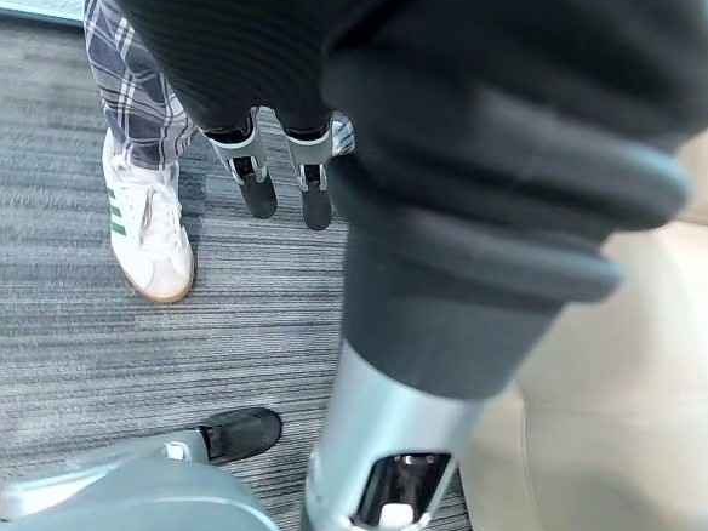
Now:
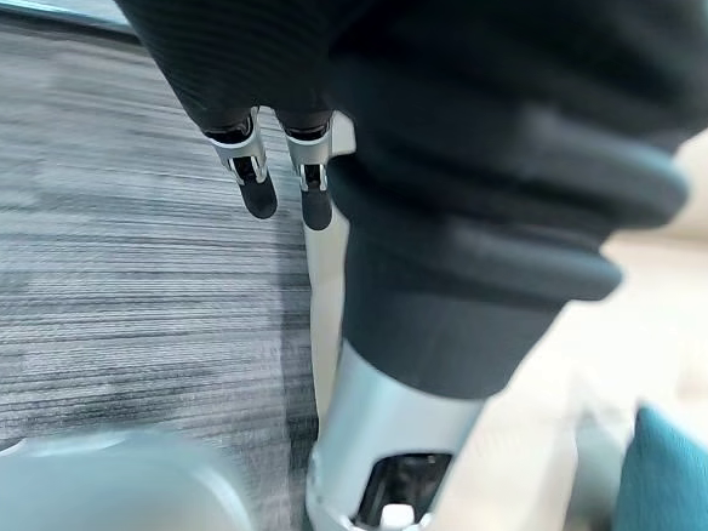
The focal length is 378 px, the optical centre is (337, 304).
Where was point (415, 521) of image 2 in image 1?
on the gripper
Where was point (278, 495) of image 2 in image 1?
hidden
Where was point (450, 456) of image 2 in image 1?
on the gripper
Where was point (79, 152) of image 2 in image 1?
hidden
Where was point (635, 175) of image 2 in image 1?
on the gripper
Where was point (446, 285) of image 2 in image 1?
on the gripper
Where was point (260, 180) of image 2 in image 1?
on the gripper
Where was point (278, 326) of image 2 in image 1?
hidden
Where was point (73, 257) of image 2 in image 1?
[250, 263]
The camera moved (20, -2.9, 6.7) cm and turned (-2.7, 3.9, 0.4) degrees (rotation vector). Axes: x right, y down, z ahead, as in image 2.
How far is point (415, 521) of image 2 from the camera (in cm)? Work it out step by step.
Same point in image 1: it moves with the camera, so can't triangulate
Depth by eye: about 7.2 cm
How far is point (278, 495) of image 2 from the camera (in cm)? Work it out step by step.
Same point in image 1: hidden, so can't triangulate
Depth by eye: about 57.2 cm
